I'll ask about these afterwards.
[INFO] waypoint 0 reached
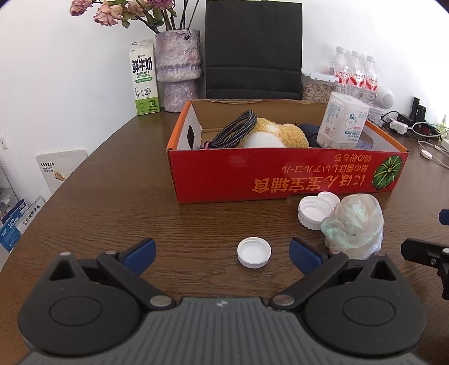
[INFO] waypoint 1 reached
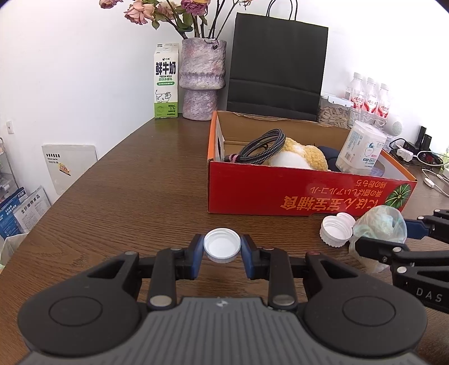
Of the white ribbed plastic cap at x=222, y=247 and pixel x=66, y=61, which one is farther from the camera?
My answer is pixel x=66, y=61.
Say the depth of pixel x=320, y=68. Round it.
It's about 45 cm away.
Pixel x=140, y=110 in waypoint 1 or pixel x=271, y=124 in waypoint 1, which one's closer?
That would be pixel x=271, y=124 in waypoint 1.
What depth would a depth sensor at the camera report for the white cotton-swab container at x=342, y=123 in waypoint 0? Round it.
Around 24 cm.
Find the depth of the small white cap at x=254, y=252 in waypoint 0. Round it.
Approximately 18 cm.
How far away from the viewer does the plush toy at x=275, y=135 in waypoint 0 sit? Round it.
28 cm, roughly.
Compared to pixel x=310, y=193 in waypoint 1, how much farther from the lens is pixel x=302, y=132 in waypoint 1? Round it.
19 cm farther.
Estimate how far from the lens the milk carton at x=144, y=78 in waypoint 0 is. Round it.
It's 52 cm away.
